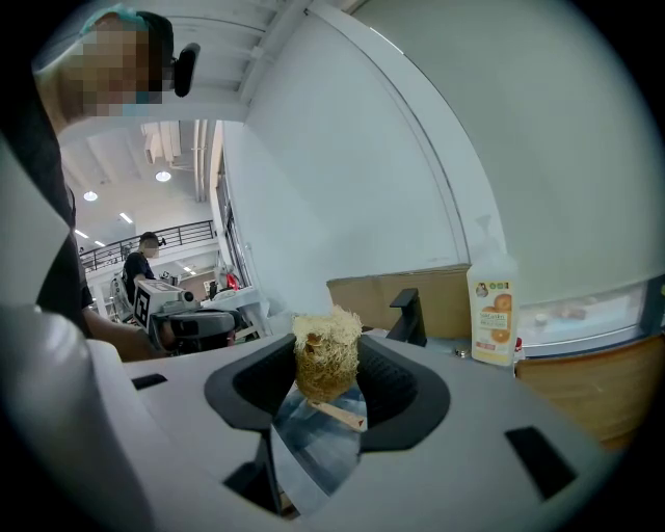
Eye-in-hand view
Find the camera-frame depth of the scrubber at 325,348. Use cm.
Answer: 8.7 cm
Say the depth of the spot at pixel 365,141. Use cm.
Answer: 46.9 cm
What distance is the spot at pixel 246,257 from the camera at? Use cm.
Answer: 198.8 cm
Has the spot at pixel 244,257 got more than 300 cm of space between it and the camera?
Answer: no
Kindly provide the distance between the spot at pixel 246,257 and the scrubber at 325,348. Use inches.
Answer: 87.1 in
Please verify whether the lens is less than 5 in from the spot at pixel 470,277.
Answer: no
